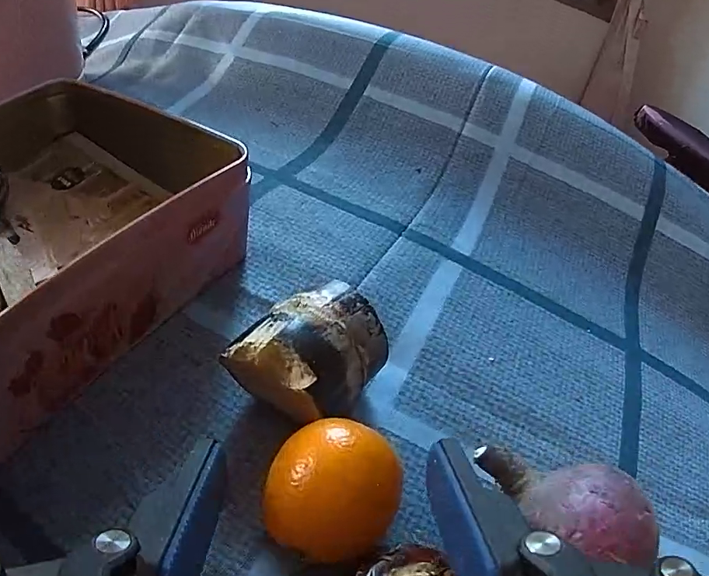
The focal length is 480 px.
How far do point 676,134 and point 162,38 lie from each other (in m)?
1.85

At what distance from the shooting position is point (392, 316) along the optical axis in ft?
0.64

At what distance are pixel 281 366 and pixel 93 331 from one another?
0.209 feet

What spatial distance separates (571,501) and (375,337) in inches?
2.97

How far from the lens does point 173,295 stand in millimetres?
167

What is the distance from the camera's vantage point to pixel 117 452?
0.13 meters

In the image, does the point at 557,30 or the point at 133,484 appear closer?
the point at 133,484

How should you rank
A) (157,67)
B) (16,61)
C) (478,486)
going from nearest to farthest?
(478,486)
(16,61)
(157,67)

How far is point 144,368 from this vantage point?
0.15m

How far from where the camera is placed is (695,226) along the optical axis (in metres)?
0.25

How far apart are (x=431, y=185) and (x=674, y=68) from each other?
2376 millimetres

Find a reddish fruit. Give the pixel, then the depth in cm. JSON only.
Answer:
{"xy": [598, 510], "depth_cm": 9.6}

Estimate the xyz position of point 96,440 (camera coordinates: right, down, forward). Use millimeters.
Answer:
(-82, 47, 130)

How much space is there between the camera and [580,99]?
2.00m

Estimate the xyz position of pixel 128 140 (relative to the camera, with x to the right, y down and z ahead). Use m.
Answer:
(-0.113, -0.077, 0.215)

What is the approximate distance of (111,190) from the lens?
0.708ft

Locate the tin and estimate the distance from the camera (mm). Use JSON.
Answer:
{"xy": [132, 288], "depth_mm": 145}

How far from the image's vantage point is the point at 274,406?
5.59 inches

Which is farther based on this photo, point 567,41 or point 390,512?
point 567,41
